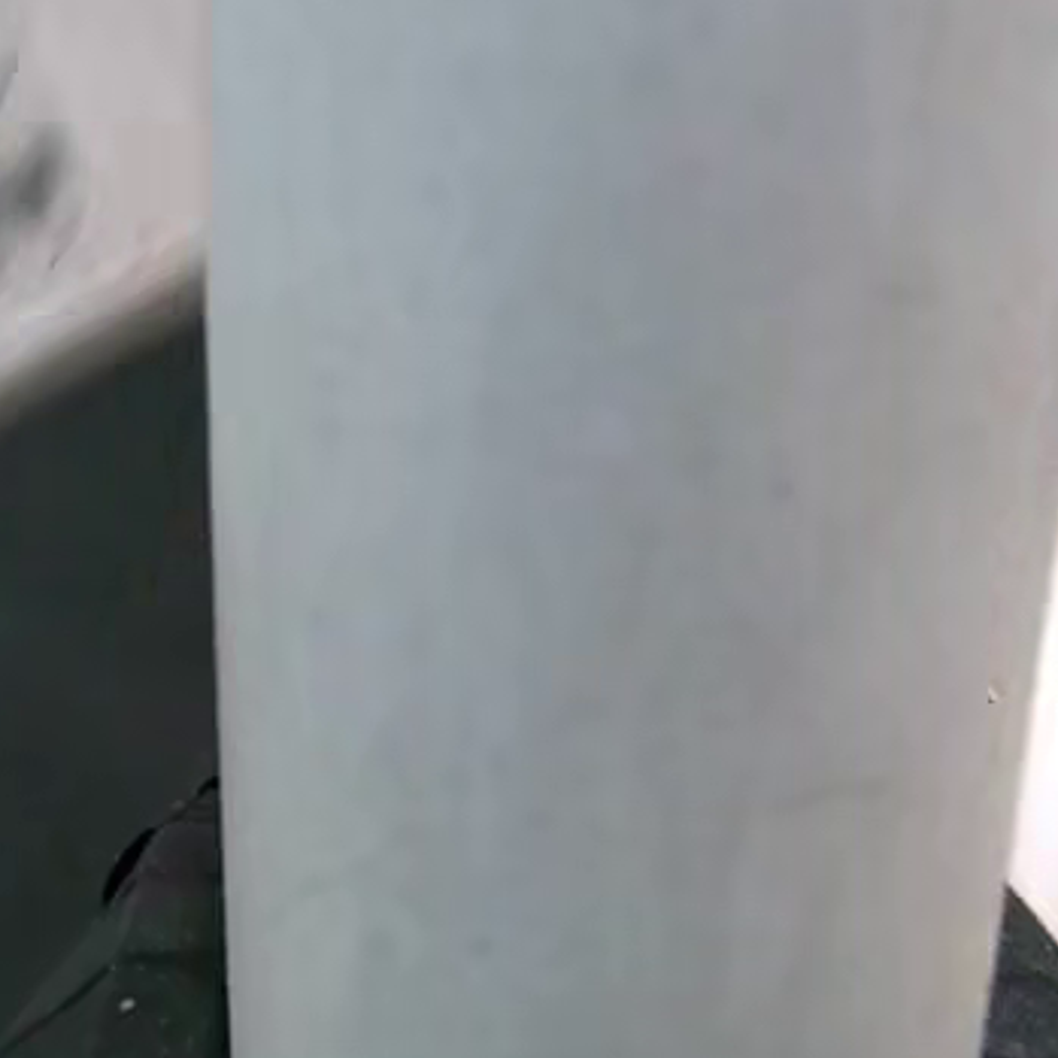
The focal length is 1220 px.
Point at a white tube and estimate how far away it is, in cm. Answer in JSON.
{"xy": [653, 262], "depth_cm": 4.8}
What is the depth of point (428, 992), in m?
0.052
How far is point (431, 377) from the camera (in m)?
0.050
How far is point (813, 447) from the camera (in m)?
0.049
